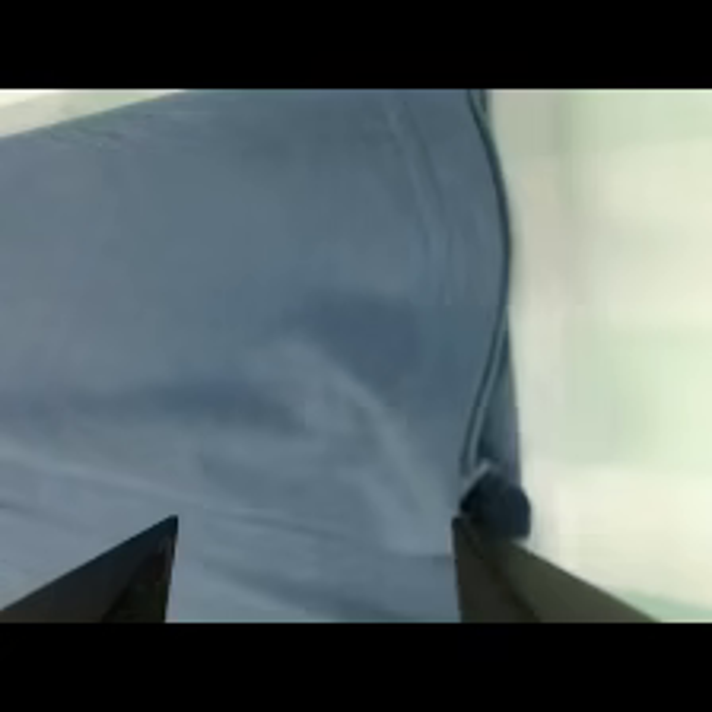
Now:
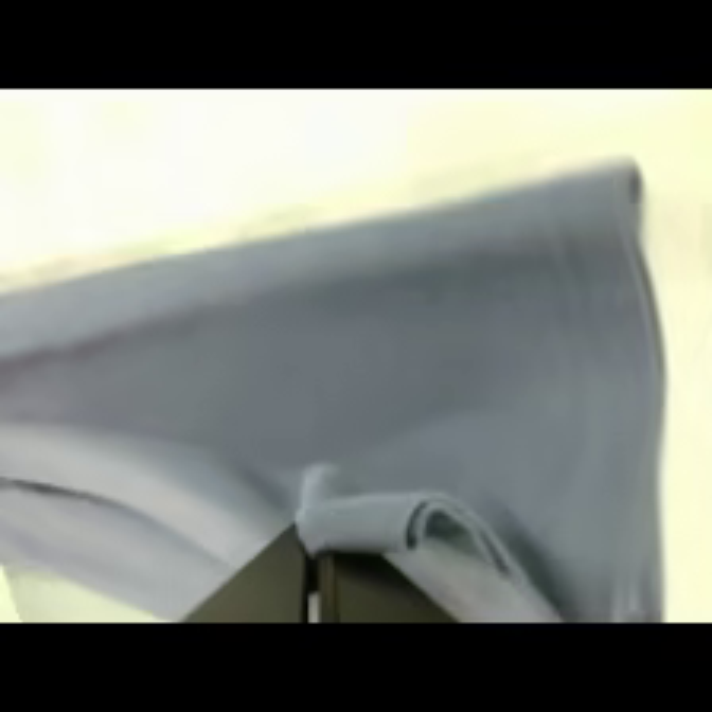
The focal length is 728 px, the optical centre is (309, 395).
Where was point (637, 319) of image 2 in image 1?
[476, 201]
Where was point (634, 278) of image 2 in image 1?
[470, 158]
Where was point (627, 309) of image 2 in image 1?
[467, 191]
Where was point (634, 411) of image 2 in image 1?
[479, 294]
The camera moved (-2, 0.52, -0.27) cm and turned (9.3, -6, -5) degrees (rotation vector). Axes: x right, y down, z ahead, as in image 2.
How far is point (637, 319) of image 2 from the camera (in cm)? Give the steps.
Same point in image 1: (476, 201)
Lens distortion: small
Corrected for the turn = (476, 201) rotated by (-9.3, 6, 5) degrees = (564, 338)
Shift in x = 564 − 637 = -73 px
Pixels from centre = 564 − 309 = 255 px
Depth = (focal length × move right − pixels from centre × move ahead) / shift = (728 × (-2) − 255 × (-0.27)) / (-73) = (-1456 − (-68.85)) / (-73) = -1387.15 / (-73) = 19.0 cm
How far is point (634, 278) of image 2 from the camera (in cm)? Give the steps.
Same point in image 1: (470, 158)
Lens distortion: small
Corrected for the turn = (470, 158) rotated by (-9.3, 6, 5) degrees = (560, 296)
Shift in x = 560 − 634 = -74 px
Pixels from centre = 560 − 309 = 251 px
Depth = (focal length × move right − pixels from centre × move ahead) / shift = (728 × (-2) − 251 × (-0.27)) / (-74) = (-1456 − (-67.77)) / (-74) = -1388.23 / (-74) = 18.8 cm
